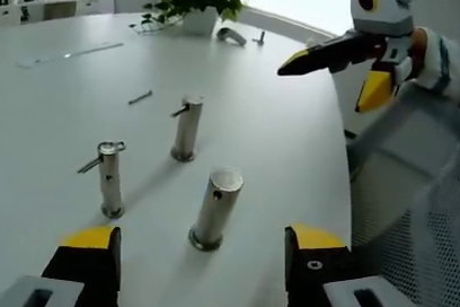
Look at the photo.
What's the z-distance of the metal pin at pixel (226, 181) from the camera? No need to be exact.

13 cm

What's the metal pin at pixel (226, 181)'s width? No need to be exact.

2 cm

